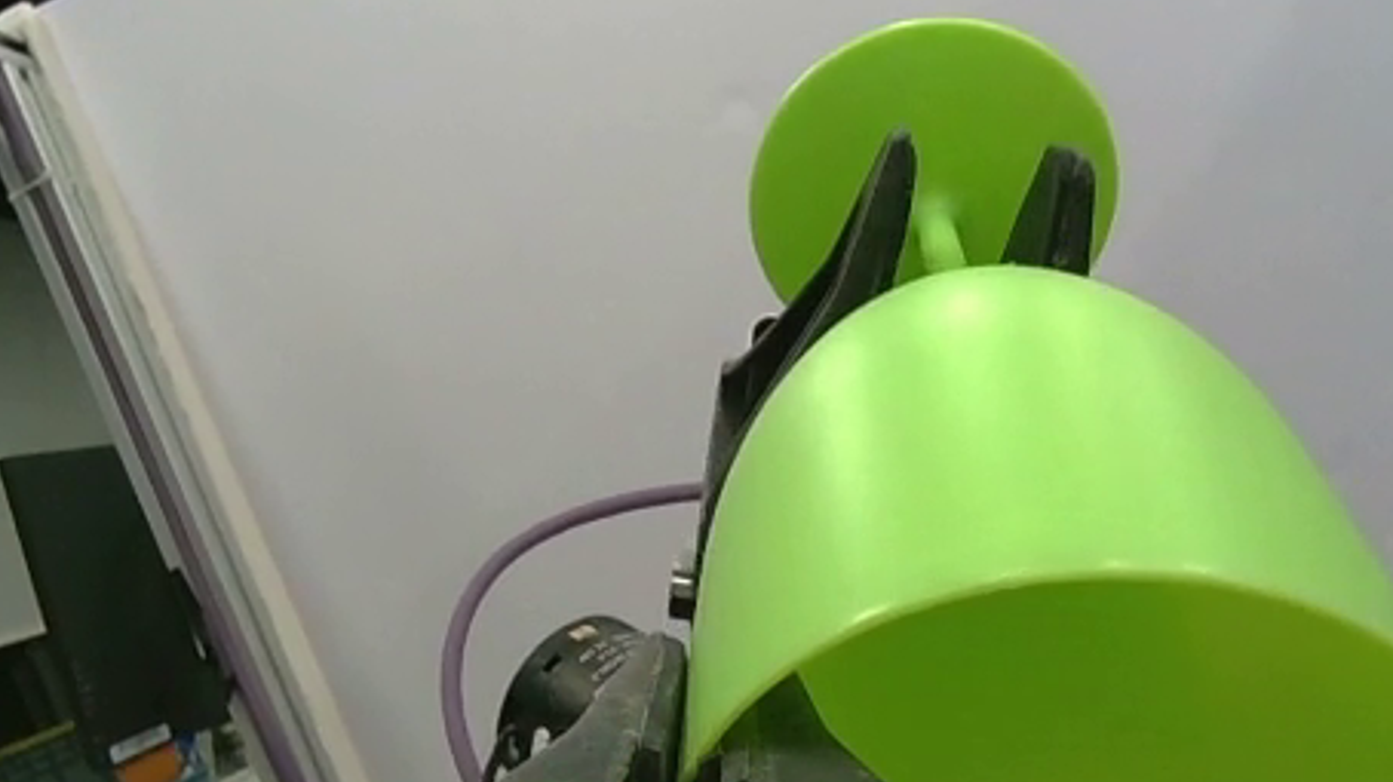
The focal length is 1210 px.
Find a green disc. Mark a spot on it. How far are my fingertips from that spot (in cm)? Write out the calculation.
Where the fingertips would meet: at (700, 656), depth ≈ 14.9 cm
Green disc: at (986, 96), depth ≈ 24.7 cm
Ahead = object depth - fingertip depth = 24.7 - 14.9 = 9.8 cm
Right of the fingertips ≈ 5.3 cm
Down from the fingertips ≈ -10.4 cm
Straight-line distance = √(ahead² + right² + down²) = √(9.8² + 5.3² + (-10.4)²) = 15.2 cm
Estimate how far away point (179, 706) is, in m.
0.79
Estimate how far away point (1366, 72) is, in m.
0.62
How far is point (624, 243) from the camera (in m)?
0.69
